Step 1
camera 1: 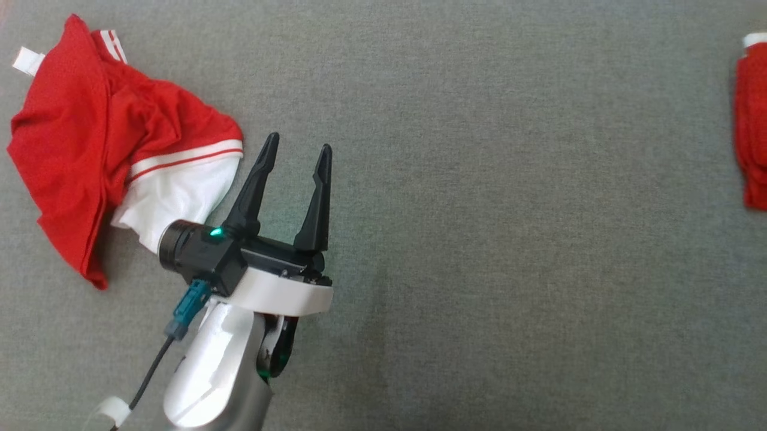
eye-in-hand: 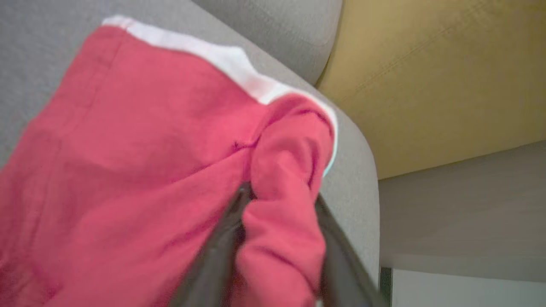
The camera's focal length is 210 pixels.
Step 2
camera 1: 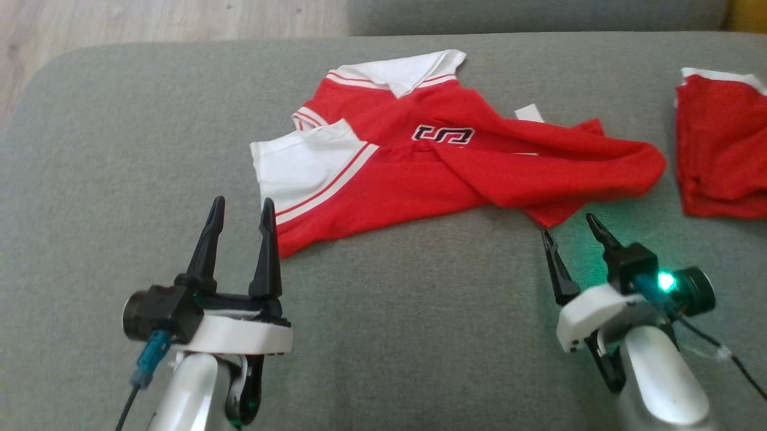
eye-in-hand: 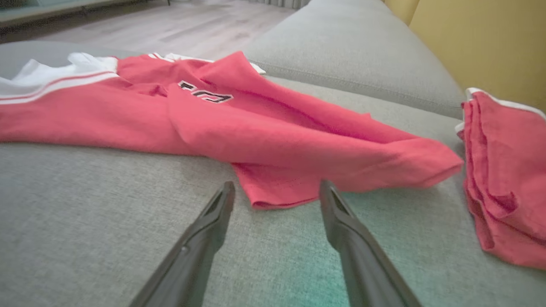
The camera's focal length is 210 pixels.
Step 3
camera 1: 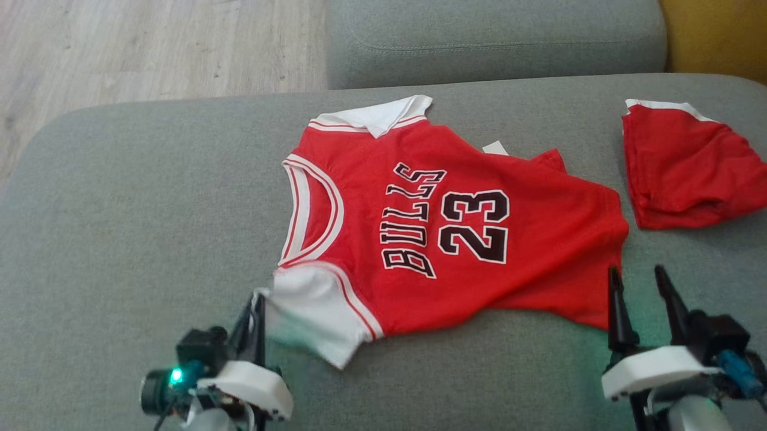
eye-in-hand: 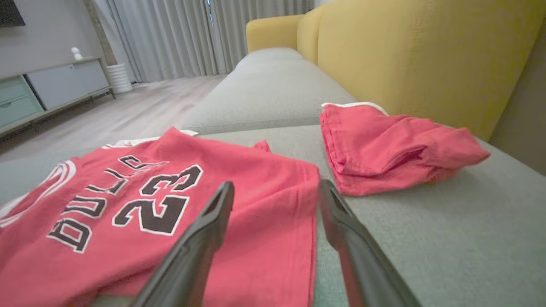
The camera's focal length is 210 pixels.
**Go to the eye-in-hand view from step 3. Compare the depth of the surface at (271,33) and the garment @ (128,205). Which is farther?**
The surface at (271,33).

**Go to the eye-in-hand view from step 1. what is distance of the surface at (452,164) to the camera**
~442 millimeters.

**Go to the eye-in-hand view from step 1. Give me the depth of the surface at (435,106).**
~312 millimeters.

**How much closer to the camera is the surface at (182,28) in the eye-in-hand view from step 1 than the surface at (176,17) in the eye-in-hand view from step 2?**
1773 millimeters.

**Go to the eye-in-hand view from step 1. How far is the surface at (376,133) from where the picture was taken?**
~388 millimeters.

